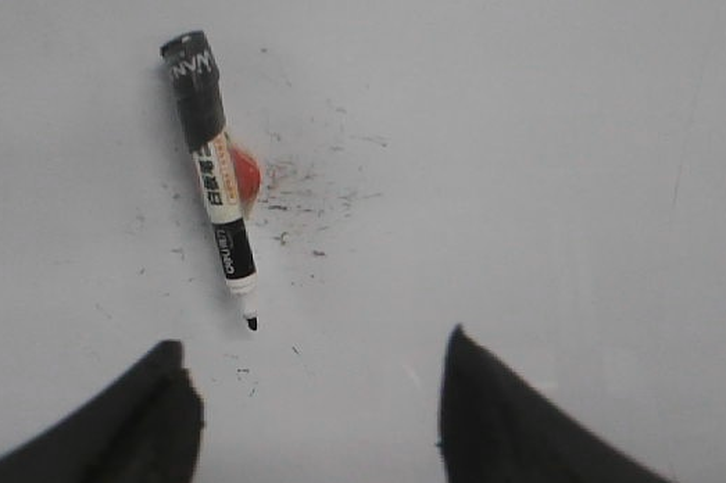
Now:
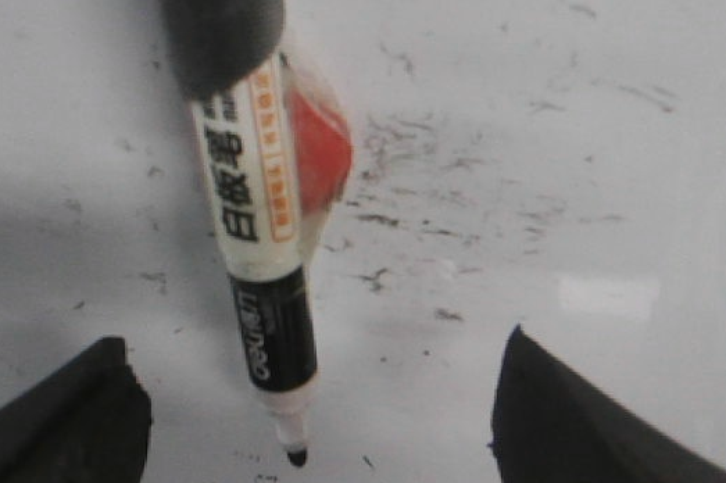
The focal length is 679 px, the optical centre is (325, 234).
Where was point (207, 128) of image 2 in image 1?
[199, 160]
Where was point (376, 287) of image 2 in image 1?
[283, 243]
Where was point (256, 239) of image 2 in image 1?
[221, 203]
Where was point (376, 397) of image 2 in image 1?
[293, 307]
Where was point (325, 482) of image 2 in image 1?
[274, 369]
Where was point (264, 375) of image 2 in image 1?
[231, 271]
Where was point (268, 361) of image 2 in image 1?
[232, 262]
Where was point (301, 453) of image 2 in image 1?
[254, 319]
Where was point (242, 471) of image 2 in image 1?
[229, 368]
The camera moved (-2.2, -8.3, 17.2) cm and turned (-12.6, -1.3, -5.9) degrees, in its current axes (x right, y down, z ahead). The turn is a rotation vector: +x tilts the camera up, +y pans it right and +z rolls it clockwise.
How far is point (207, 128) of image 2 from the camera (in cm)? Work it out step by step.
Match in image 1: (199, 160)
Lens distortion: small
Corrected for the turn = (199, 160) rotated by (12.6, 1.3, 5.9) degrees = (225, -9)
Parallax in y = -9 - 128 = -137 px
Pixels from centre = -9 - 234 = -243 px
Depth = (focal length × move down - pixels from centre × move ahead) / parallax = (679 × (-8.3) - (-243) × 17.2) / (-137) = (-5635.7 - (-4179.6)) / (-137) = -1456.1 / (-137) = 10.6 cm
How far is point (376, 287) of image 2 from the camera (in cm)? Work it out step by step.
Match in image 1: (283, 243)
Lens distortion: small
Corrected for the turn = (283, 243) rotated by (12.6, 1.3, 5.9) degrees = (305, 88)
Parallax in y = 88 - 287 = -199 px
Pixels from centre = 88 - 234 = -146 px
Depth = (focal length × move down - pixels from centre × move ahead) / parallax = (679 × (-8.3) - (-146) × 17.2) / (-199) = (-5635.7 - (-2511.2)) / (-199) = -3124.5 / (-199) = 15.7 cm
